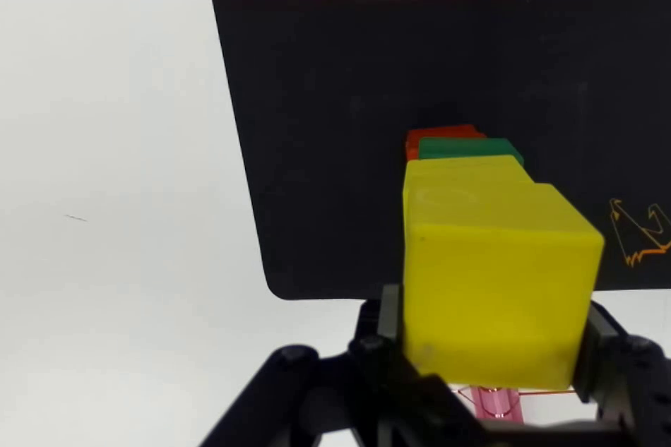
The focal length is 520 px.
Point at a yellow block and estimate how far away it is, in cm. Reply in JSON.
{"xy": [503, 246], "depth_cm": 13.7}
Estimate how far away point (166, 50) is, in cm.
39.0
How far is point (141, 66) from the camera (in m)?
0.40
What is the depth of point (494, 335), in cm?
14.6
